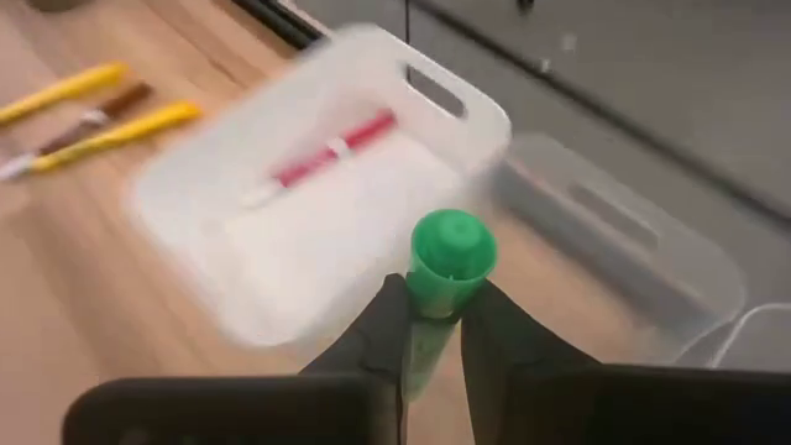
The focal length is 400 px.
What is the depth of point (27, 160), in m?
0.326
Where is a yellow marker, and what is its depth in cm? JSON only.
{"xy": [177, 113], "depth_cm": 34.2}
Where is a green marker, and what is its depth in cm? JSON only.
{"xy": [454, 245], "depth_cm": 8.4}
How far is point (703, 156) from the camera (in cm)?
125.8
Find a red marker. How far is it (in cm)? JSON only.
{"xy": [344, 146], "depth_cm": 32.1}
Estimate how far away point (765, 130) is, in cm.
130.0
